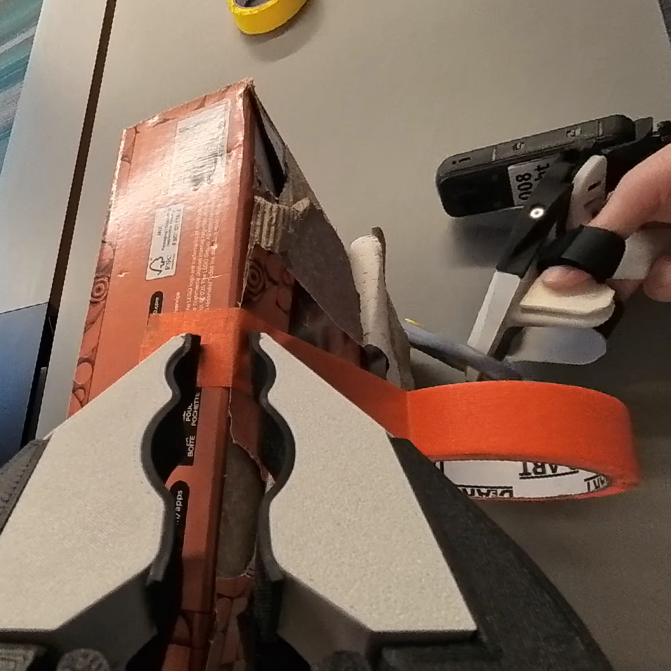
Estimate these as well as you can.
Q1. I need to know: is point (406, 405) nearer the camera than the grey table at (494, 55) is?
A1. Yes.

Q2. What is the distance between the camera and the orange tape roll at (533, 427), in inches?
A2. Approx. 7.3 inches.

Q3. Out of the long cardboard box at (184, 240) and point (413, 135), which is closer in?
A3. The long cardboard box at (184, 240).

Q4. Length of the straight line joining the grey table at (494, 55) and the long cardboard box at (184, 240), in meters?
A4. Approx. 0.431 meters.

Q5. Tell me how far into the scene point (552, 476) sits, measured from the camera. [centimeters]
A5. Approx. 25.9 centimeters.

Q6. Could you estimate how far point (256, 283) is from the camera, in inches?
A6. Approx. 6.3 inches.

